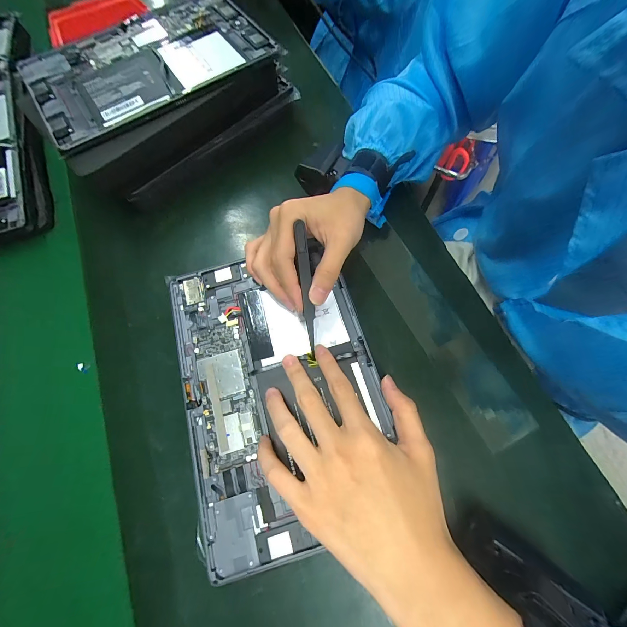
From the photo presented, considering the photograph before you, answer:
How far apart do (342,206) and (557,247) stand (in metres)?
0.192

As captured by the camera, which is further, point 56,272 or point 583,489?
point 56,272

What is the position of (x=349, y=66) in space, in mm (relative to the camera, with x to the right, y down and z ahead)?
(75, -521, 593)

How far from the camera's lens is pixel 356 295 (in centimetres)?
29.9

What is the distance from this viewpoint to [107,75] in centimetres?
32.3

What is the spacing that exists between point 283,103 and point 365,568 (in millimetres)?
484

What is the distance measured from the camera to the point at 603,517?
0.728ft

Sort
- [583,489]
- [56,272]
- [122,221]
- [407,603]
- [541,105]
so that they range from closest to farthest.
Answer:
[407,603] < [541,105] < [583,489] < [122,221] < [56,272]

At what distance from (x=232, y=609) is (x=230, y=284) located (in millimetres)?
268

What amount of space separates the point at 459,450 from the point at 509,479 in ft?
0.147

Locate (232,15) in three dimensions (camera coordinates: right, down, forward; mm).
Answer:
(-101, -374, 353)

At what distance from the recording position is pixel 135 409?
0.277 metres

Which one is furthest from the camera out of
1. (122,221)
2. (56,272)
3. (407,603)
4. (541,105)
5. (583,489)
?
(56,272)

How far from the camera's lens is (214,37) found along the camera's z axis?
0.336m

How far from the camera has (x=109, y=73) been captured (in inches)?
12.70

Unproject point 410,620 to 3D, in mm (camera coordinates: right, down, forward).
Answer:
(53, 169, 155)

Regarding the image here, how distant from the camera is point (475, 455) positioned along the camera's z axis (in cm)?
24.0

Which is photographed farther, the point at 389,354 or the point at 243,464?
the point at 389,354

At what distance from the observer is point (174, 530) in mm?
241

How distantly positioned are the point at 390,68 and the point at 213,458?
2.497 ft

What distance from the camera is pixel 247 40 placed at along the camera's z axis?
334 millimetres

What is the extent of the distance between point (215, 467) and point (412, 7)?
0.734 meters
